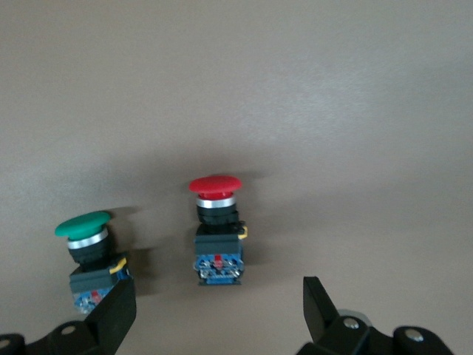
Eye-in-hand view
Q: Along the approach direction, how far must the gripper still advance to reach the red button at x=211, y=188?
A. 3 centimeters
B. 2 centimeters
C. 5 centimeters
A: C. 5 centimeters
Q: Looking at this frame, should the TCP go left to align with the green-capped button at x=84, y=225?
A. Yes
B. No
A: A. Yes
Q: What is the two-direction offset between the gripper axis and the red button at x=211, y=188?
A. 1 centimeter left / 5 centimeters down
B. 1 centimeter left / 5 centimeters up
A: B. 1 centimeter left / 5 centimeters up
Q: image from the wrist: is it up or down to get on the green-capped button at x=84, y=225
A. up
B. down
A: A. up
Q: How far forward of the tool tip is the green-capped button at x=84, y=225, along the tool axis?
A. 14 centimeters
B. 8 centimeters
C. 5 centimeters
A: C. 5 centimeters
